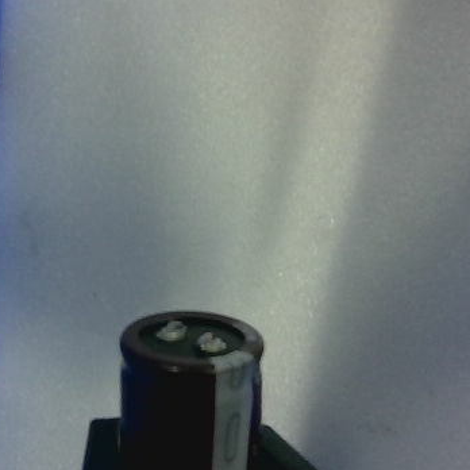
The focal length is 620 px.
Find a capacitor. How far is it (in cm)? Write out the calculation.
Position in the image: (191, 381)
Endpoints: (121, 430), (257, 431)
Size in the image = sqrt((257 - 121)**2 + (431 - 430)**2) = 136 px
Actual size ~ 2.8 cm
Distance = focal length * actual size / size in the image = 620 * 2.8 / 136 = 12.8 cm
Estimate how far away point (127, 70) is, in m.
0.192
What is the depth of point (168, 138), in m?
0.195
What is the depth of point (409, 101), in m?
0.186
